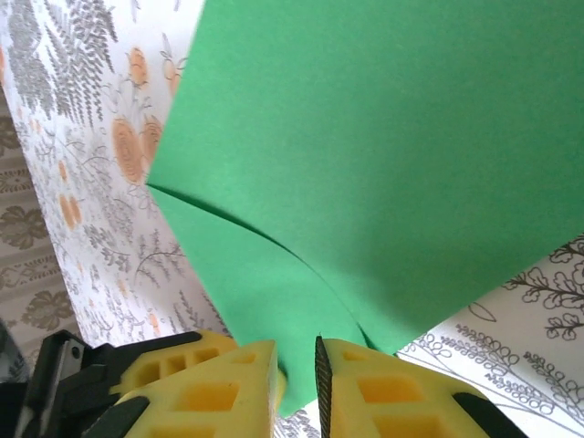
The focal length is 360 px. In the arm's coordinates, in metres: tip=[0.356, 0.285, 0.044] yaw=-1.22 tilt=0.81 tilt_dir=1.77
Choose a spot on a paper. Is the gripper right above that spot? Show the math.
Paper: at (365, 164)
Spot straight below the gripper: (355, 315)
Gap right in the picture: about 0.002 m
Gap up in the picture: about 0.047 m
Picture right, in the arm's axes = (cos(yaw), sin(yaw)) = (cos(-1.22), sin(-1.22)) = (0.344, -0.939)
Picture up, in the arm's axes = (-sin(yaw), cos(yaw)) = (0.939, 0.344)
Move = gap right * picture right + gap up * picture up = 0.002 * (0.344, -0.939) + 0.047 * (0.939, 0.344) = (0.045, 0.014) m
Goal = tip + move = (0.356, 0.285) + (0.045, 0.014) = (0.401, 0.299) m
Length of the move = sqrt(0.045^2 + 0.014^2) = 0.047 m
Lined up (within 0.02 m)? 0.047 >= 0.02, so no
